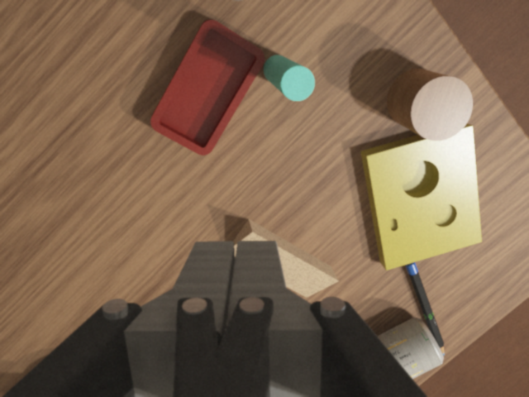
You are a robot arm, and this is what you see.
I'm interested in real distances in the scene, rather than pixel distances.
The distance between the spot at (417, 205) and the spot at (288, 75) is 20.6 cm.
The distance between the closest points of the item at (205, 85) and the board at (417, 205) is 12.4 cm.
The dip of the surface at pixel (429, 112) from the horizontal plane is 0°.
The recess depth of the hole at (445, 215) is 0.5 cm.
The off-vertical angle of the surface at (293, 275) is 55°.
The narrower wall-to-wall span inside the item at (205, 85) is 4.4 cm.
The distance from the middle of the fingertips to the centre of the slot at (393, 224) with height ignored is 22.2 cm.
